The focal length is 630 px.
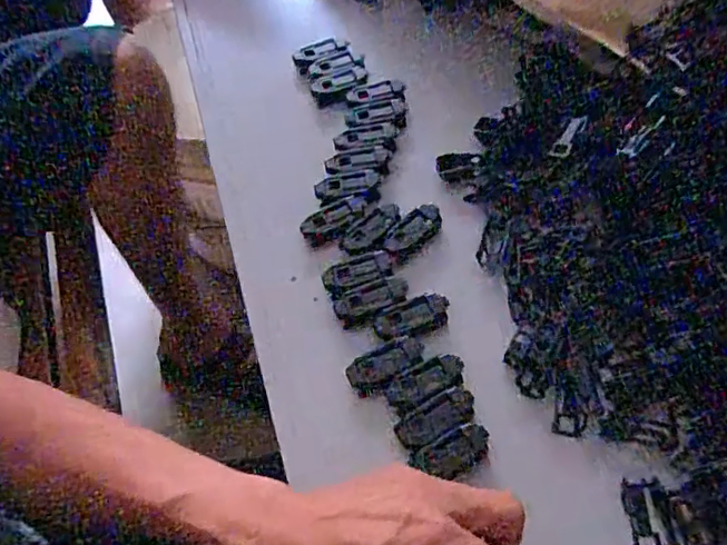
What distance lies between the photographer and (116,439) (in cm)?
33.9

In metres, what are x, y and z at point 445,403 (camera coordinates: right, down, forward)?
(0.050, 0.079, 0.377)

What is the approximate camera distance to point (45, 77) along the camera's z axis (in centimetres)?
69.4

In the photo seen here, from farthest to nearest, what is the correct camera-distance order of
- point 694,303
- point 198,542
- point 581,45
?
1. point 581,45
2. point 694,303
3. point 198,542

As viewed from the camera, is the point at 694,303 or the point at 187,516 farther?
the point at 694,303

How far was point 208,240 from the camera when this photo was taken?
94.0cm

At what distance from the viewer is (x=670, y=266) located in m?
0.390

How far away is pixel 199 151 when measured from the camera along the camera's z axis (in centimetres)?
85.5

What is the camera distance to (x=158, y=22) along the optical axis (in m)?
0.954

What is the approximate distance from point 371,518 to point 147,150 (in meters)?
0.673

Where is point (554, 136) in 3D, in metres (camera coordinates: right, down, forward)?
(0.140, -0.100, 0.459)

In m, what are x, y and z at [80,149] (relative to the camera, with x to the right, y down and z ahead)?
(-0.356, -0.155, 0.788)

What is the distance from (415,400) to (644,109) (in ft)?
0.852

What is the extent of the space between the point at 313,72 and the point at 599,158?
250 mm

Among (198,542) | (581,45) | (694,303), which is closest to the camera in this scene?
(198,542)

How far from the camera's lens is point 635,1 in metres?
0.488

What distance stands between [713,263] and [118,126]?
2.266 feet

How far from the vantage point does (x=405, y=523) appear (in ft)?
0.937

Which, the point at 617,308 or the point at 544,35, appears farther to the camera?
the point at 544,35

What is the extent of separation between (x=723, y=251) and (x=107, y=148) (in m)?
0.703

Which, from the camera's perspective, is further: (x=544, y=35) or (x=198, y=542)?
(x=544, y=35)

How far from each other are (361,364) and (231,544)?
0.137 metres

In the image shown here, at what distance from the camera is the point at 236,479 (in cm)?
32.6
